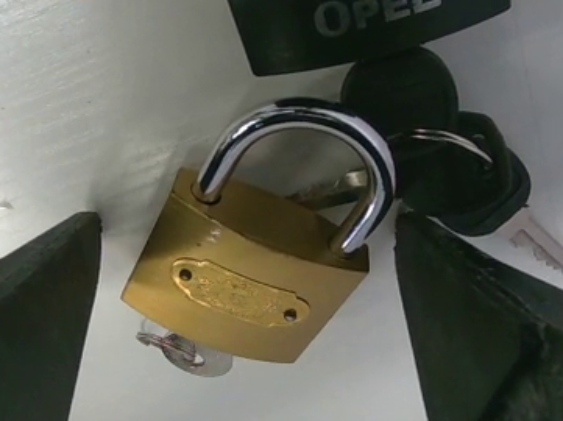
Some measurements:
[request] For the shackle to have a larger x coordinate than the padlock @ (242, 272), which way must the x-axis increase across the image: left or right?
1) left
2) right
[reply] 2) right
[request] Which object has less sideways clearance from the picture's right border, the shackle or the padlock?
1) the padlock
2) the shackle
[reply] 2) the shackle
